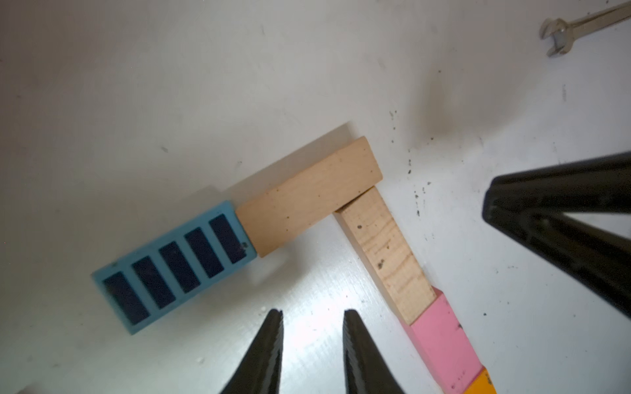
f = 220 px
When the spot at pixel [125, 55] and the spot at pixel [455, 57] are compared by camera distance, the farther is the spot at pixel [455, 57].
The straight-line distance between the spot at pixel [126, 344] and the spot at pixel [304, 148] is 4 inches.
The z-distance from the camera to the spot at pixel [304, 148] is 4 inches.
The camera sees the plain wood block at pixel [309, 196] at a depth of 4 inches.
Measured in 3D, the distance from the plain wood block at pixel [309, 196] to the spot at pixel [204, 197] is 2 inches.
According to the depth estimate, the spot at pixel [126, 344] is 4 inches from the camera.
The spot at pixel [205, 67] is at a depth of 4 inches.
